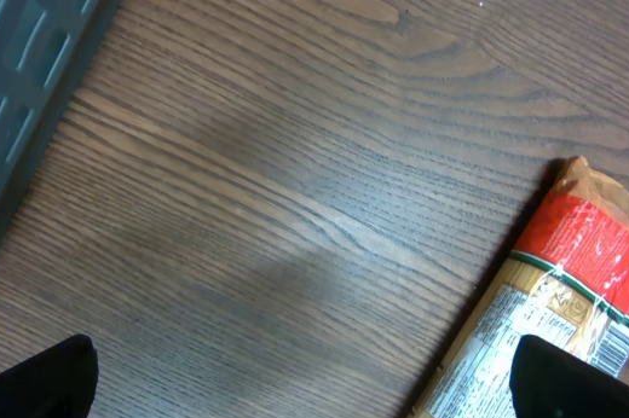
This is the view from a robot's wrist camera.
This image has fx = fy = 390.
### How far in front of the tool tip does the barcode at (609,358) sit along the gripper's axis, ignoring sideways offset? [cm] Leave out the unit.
8.2

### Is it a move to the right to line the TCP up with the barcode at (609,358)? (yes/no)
yes

